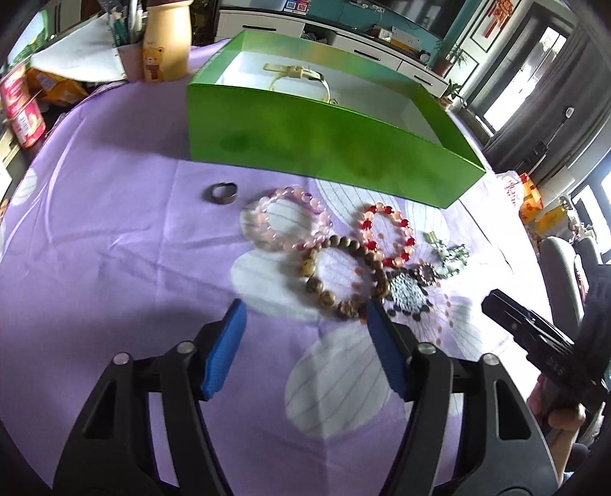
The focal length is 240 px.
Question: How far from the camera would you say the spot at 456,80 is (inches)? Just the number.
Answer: 66.7

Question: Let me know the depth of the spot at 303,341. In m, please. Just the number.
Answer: 0.135

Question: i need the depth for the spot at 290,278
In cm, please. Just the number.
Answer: 15.2

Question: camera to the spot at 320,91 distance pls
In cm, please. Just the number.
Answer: 29.3

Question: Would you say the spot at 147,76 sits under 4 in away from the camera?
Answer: Nope

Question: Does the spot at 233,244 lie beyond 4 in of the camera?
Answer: Yep

